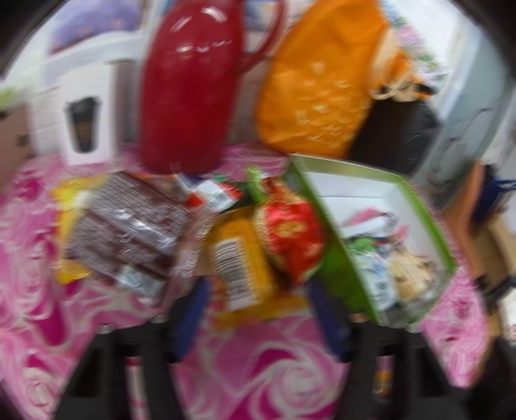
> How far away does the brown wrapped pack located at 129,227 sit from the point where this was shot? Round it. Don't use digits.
Eleven centimetres.
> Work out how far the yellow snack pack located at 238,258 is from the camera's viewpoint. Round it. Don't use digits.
Fourteen centimetres.
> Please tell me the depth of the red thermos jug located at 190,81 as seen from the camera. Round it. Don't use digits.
Seventeen centimetres.
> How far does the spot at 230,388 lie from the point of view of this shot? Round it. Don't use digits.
Eleven centimetres.
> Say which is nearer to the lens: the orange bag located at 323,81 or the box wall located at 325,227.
The box wall.
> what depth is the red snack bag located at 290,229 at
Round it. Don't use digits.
Sixteen centimetres.
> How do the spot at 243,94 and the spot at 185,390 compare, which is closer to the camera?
The spot at 185,390.
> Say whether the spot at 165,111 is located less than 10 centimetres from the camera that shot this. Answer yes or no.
No.
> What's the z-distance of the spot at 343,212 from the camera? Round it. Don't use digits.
Twenty-eight centimetres.
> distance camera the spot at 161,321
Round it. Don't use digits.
Seven centimetres.
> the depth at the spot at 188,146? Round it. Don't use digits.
Twenty-three centimetres.
